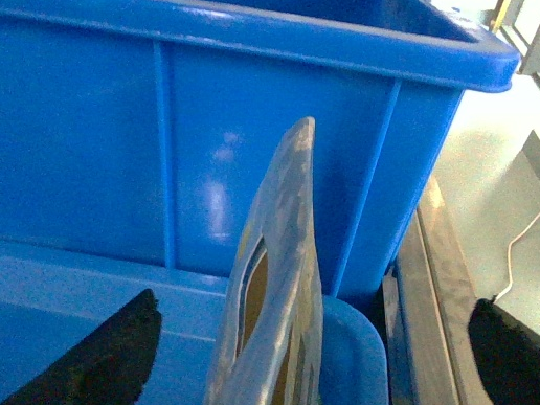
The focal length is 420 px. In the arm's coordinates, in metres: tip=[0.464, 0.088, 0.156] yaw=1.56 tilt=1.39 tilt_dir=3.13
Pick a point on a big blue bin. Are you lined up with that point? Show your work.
Big blue bin: pixel (111, 120)
Where the gripper would land, going straight down: (312, 304)
Gap right in the image: about -0.087 m
Gap up in the image: about 0.111 m
Image right, in the arm's axes = (cos(yaw), sin(yaw)) = (cos(1.56), sin(1.56)) = (0.011, 1.000)
Image up, in the arm's axes = (-sin(yaw), cos(yaw)) = (-1.000, 0.011)
Move = gap right * image right + gap up * image up = -0.087 * (0.011, 1.000) + 0.111 * (-1.000, 0.011) = (-0.112, -0.086) m
New position = tip + move = (0.464, 0.088) + (-0.112, -0.086) = (0.352, 0.002) m
Length of the move = sqrt((-0.112)^2 + (-0.086)^2) = 0.141 m
Lined up (within 0.02 m)? 0.141 >= 0.02, so no
